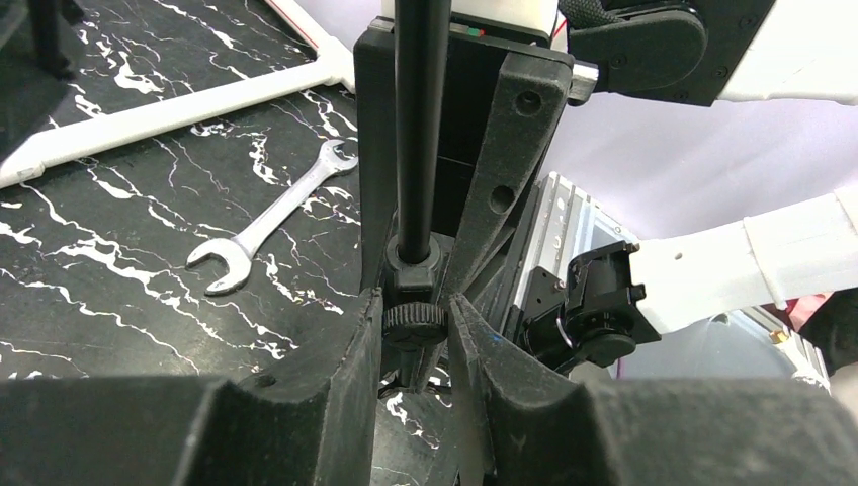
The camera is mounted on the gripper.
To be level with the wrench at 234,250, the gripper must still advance 15 centimetres.
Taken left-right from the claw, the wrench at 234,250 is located 16 centimetres to the left.
